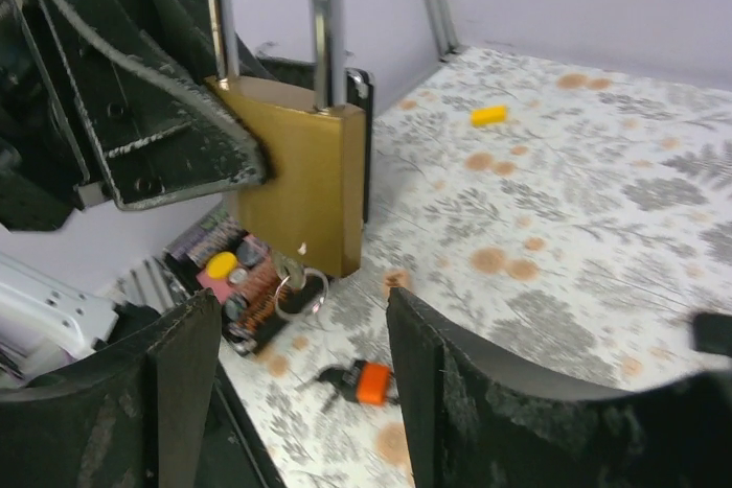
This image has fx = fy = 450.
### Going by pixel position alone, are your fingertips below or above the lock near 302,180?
below

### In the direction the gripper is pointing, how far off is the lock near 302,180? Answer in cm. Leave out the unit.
1.5

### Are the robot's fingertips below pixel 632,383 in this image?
no

